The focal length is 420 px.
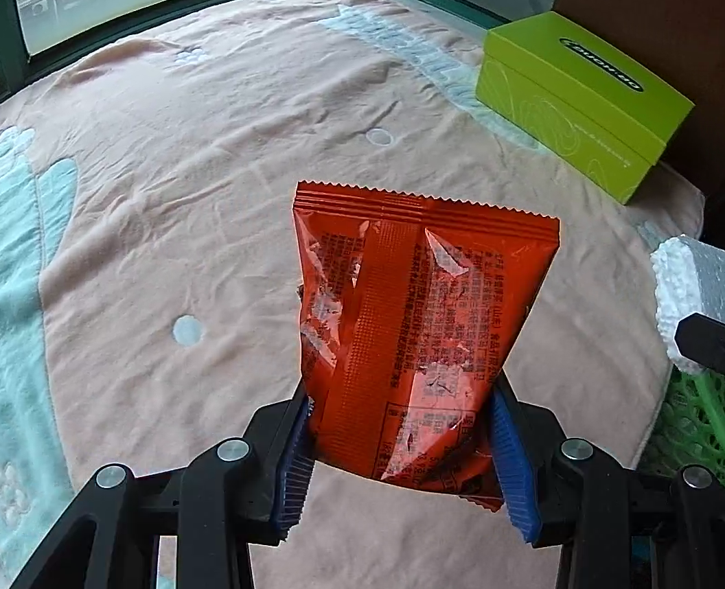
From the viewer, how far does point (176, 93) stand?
37.3 cm

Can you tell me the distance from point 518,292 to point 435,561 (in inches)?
6.19

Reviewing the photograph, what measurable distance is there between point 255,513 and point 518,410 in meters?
0.064

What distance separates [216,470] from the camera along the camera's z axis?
7.6cm

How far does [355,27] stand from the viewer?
0.498 meters

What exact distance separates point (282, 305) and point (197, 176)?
0.139 meters

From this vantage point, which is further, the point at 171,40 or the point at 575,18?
the point at 171,40

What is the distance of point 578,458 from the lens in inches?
2.87

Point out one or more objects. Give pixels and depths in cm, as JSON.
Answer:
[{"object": "red snack packet", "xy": [419, 341], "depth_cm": 11.2}]

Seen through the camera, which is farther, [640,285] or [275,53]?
[275,53]

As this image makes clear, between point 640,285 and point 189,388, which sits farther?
point 640,285

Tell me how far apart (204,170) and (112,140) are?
0.383ft

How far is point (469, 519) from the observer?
0.199 metres

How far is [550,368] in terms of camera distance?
0.823 feet

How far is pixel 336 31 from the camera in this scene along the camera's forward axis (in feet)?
1.585

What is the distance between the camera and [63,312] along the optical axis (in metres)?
0.235

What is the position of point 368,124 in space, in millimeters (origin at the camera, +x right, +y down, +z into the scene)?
(4, -156, 368)

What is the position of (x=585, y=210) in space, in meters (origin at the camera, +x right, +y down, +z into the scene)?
(0.199, -0.074, 0.336)
